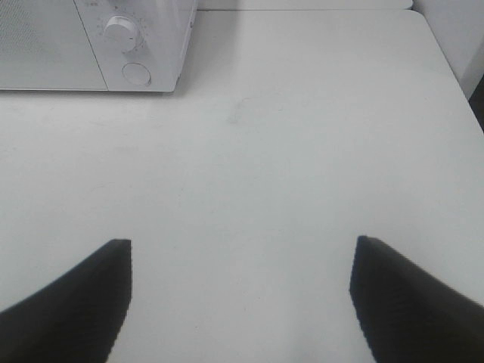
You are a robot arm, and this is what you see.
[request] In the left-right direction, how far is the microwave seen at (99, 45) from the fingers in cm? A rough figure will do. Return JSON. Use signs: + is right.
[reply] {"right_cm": -17}
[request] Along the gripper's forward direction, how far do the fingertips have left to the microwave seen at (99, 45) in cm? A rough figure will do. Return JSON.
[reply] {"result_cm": 40}
